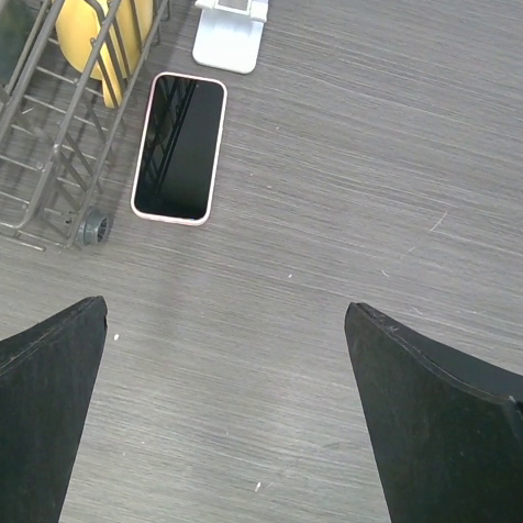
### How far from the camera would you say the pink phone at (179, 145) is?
16.5 inches

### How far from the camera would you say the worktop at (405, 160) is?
17.6 inches

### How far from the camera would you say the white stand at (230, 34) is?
17.5 inches

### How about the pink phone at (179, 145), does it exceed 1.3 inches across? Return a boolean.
True

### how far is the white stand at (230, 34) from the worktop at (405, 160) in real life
8.9 inches

